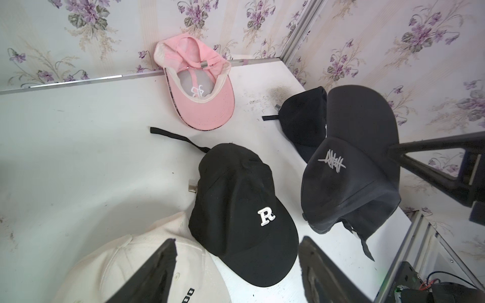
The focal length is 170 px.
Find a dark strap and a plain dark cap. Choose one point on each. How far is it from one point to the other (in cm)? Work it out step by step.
Dark strap: at (155, 130), depth ≈ 38.0 cm
Plain dark cap: at (258, 250), depth ≈ 32.2 cm
Offset in the image plane ≈ 31.2 cm
Depth offset = 38.0 − 32.2 = 5.8 cm
Distance = √(offset in the image plane² + depth offset²) = √(31.2² + 5.8²) = 31.7 cm
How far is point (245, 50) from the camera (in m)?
0.648
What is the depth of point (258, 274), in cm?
31.4
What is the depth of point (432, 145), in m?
0.178
